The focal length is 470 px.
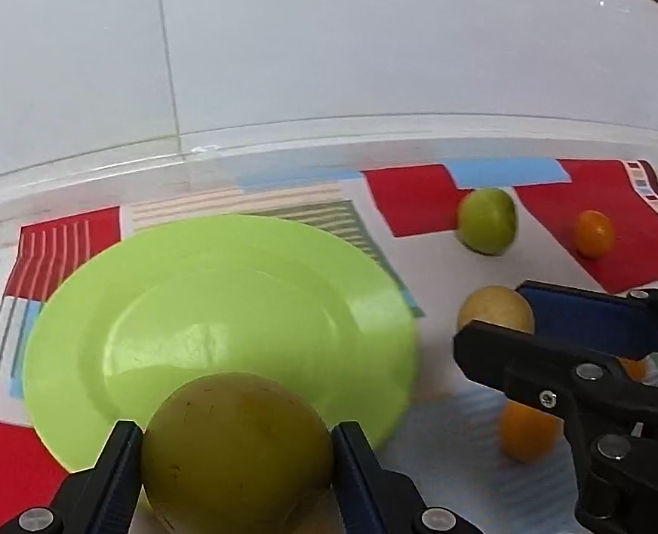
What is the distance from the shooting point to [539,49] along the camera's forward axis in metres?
0.42

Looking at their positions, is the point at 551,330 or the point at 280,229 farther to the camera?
the point at 280,229

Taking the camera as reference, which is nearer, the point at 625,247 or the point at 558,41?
the point at 625,247

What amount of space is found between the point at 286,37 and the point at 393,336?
0.813 ft

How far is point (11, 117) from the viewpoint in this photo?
11.48 inches

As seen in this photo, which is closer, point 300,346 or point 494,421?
point 494,421

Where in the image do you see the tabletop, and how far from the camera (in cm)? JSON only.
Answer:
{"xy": [286, 185], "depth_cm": 38.2}

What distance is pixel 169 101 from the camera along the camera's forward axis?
0.34m

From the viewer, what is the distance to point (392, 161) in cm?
42.3

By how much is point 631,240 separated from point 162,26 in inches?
17.95

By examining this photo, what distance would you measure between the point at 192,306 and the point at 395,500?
213 mm

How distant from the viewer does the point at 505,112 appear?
17.88 inches

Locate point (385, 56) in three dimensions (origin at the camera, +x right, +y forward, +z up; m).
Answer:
(0.056, 0.379, 0.184)

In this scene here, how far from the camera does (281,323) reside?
0.27 m

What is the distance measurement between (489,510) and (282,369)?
131 mm

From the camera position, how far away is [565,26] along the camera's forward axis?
0.41m

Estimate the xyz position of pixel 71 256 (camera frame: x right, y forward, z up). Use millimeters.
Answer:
(-188, 304, 11)

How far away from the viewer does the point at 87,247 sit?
0.31 metres
